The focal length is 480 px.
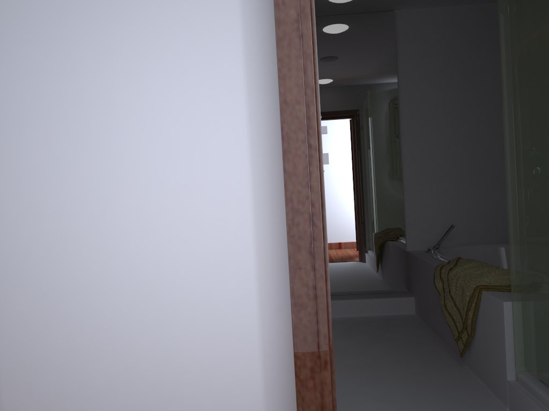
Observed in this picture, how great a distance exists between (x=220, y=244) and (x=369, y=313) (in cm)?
268

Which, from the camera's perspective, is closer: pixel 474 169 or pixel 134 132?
pixel 134 132

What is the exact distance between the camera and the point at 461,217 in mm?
3695

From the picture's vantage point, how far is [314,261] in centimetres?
107

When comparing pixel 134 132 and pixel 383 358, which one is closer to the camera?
pixel 134 132

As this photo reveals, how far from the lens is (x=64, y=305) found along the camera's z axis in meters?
1.15

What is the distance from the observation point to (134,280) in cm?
114

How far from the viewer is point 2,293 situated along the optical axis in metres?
1.16

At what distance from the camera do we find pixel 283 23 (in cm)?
105

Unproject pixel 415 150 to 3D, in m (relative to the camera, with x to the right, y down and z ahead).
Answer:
(1.10, -0.43, 3.70)

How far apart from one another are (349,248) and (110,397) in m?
2.76

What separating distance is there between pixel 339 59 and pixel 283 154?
287 cm

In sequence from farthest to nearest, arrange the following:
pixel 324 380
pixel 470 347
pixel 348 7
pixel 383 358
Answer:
pixel 348 7 > pixel 383 358 > pixel 470 347 > pixel 324 380

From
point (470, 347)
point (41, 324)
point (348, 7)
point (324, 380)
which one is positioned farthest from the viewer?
point (348, 7)

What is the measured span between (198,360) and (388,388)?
1.41 m

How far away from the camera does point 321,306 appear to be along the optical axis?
107 centimetres

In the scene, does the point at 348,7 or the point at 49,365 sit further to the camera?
the point at 348,7

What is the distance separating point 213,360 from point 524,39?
1606 millimetres

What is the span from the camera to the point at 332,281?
3738mm

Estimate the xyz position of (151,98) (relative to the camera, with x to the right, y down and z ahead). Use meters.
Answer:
(-0.29, -0.25, 1.13)

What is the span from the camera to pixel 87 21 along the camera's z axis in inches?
44.5

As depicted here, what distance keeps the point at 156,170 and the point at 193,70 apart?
0.25 meters

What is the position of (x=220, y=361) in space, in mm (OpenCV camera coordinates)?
(-128, 372, 1132)
